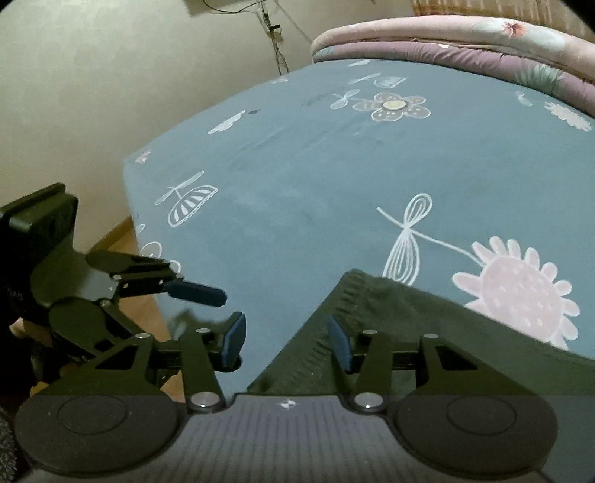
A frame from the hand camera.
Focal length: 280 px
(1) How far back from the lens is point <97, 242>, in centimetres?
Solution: 135.9
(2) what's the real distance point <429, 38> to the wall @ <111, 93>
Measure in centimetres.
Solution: 147.6
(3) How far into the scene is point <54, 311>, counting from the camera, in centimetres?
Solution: 13.0
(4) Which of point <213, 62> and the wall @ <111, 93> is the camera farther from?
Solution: point <213, 62>
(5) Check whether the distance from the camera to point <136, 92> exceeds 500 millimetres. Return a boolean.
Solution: True
